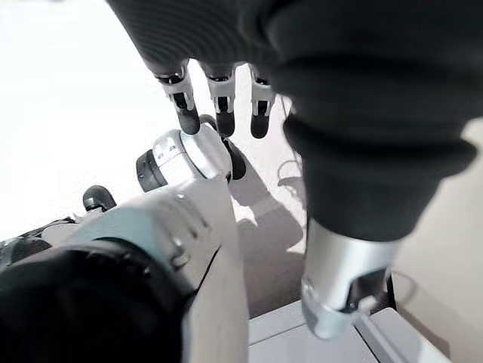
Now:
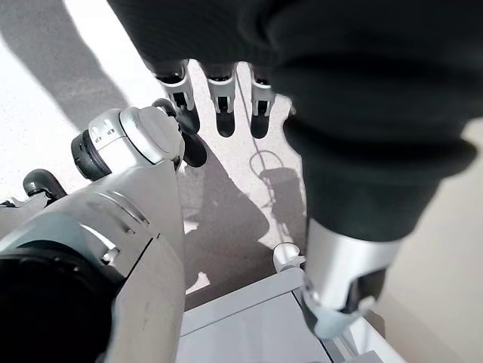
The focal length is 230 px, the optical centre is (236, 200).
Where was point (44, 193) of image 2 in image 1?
[100, 208]
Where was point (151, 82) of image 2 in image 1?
hidden
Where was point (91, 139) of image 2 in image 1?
[154, 156]
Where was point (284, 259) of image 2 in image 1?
hidden
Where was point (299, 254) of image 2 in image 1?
hidden
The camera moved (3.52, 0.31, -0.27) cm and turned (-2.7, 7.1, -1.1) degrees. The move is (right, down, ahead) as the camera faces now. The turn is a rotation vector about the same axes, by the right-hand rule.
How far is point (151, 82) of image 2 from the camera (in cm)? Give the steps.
Same point in image 1: hidden, so can't triangulate
Depth by eye ≈ 59.7 cm
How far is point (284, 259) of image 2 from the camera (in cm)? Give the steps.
Same point in image 1: hidden, so can't triangulate
Depth by eye ≈ 79.2 cm
